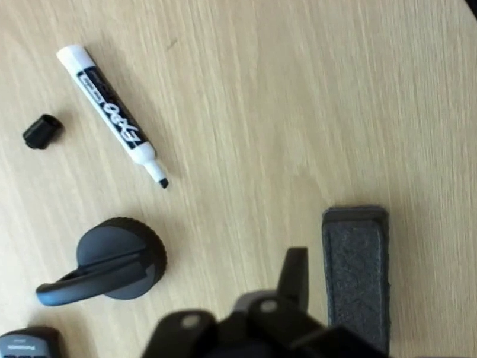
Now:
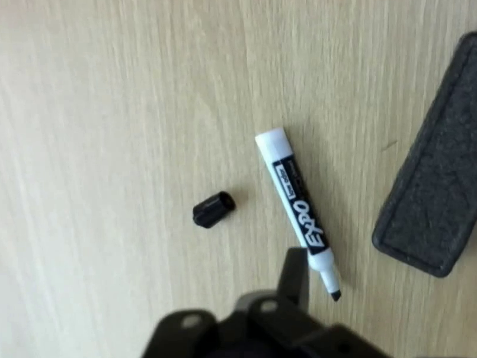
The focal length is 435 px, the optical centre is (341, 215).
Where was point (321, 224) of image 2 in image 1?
[136, 124]
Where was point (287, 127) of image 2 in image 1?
[87, 45]
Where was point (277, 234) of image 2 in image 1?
[105, 144]
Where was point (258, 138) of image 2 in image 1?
[59, 54]
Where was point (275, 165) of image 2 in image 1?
[79, 75]
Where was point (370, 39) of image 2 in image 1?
out of view
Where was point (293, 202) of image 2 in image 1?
[102, 105]
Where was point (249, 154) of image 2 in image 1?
[62, 76]
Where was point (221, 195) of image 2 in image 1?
[45, 117]
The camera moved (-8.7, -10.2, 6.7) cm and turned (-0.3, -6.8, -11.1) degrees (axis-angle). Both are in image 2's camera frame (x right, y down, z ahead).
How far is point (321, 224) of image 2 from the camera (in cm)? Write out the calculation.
Same point in image 1: (136, 124)
Lens distortion: small
Corrected for the turn = (136, 124) rotated by (0.3, 6.8, 11.1) degrees = (216, 94)
Parallax in y = 94 - 224 = -130 px
Pixels from centre = 94 - 215 = -121 px
Depth = (focal length × move down - pixels from centre × move ahead) / parallax = (435 × (-10.2) - (-121) × 6.7) / (-130) = (-4437 - (-810.7)) / (-130) = -3626.3 / (-130) = 27.9 cm
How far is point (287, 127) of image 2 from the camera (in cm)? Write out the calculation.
Same point in image 1: (87, 45)
Lens distortion: small
Corrected for the turn = (87, 45) rotated by (0.3, 6.8, 11.1) degrees = (186, 13)
Parallax in y = 13 - 127 = -114 px
Pixels from centre = 13 - 215 = -202 px
Depth = (focal length × move down - pixels from centre × move ahead) / parallax = (435 × (-10.2) - (-202) × 6.7) / (-114) = (-4437 - (-1353.4)) / (-114) = -3083.6 / (-114) = 27.0 cm
